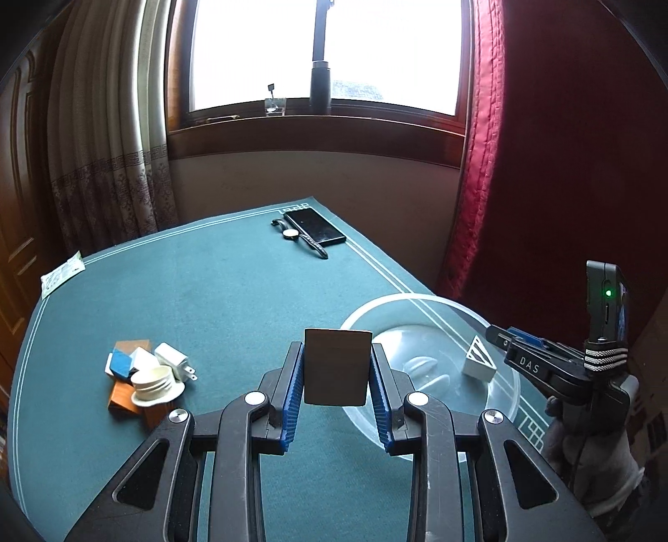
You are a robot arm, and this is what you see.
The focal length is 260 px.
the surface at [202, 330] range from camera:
12.1 inches
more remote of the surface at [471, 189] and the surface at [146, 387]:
the surface at [471, 189]
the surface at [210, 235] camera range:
19.7 inches
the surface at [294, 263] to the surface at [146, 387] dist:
12.2 inches
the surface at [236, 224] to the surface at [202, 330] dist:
12.3 inches
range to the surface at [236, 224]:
21.5 inches
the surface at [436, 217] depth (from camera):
31.1 inches
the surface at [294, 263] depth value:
17.3 inches
